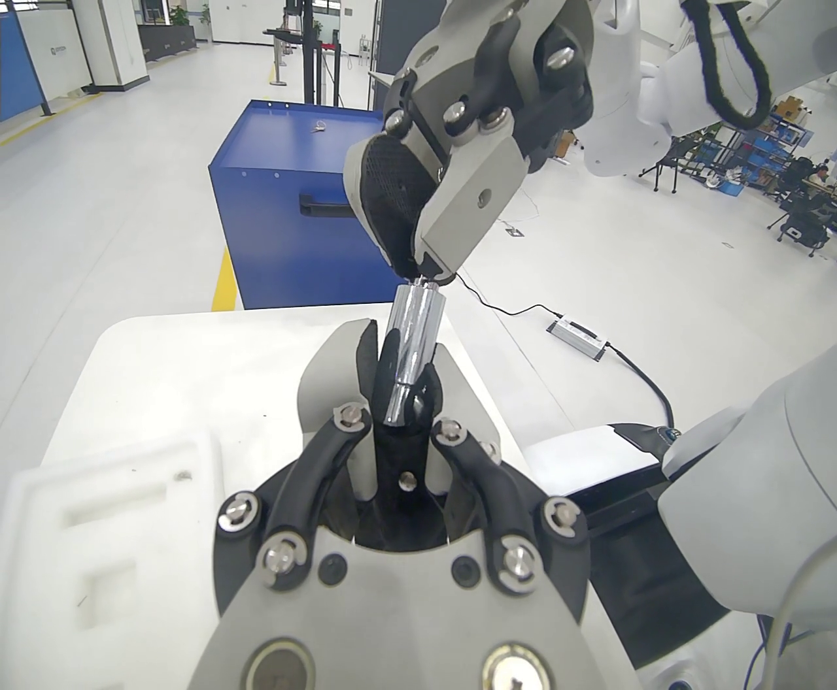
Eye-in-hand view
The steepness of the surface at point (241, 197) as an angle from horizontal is 84 deg.
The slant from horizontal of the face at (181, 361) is 0 deg.
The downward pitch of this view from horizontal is 42 deg.
